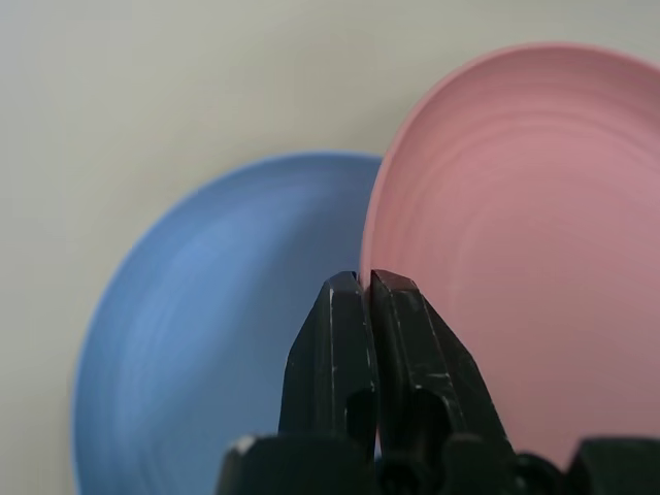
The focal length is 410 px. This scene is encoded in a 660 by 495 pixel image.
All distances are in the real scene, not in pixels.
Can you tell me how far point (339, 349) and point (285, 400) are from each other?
0.012 meters

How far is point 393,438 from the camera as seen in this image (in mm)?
67

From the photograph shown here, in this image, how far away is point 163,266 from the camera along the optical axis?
0.165 m

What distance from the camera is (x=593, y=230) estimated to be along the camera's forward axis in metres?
0.148

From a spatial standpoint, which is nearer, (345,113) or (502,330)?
(502,330)

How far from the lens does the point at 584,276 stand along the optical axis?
13.9 cm

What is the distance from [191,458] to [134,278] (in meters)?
0.071

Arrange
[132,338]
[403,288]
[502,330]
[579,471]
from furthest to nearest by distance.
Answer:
[132,338], [502,330], [403,288], [579,471]

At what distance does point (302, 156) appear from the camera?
0.173 metres

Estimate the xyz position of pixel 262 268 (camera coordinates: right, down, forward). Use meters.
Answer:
(-0.027, 0.008, 0.168)

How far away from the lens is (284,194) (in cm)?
17.2

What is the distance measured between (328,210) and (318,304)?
93 mm

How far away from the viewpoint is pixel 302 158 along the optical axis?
173 millimetres

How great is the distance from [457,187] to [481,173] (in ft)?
0.041

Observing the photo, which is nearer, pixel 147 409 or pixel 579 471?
pixel 579 471

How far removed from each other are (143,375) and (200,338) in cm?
2.5

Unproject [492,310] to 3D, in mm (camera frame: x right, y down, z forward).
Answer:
(52, 19, 129)

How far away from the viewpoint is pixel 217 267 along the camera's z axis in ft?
0.551

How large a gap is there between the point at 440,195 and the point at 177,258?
106 mm

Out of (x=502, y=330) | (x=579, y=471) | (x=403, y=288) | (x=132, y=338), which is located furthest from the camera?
(x=132, y=338)

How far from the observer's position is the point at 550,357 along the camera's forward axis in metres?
0.126

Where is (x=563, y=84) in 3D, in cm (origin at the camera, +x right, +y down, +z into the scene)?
(8.7, -6.2, 14.9)
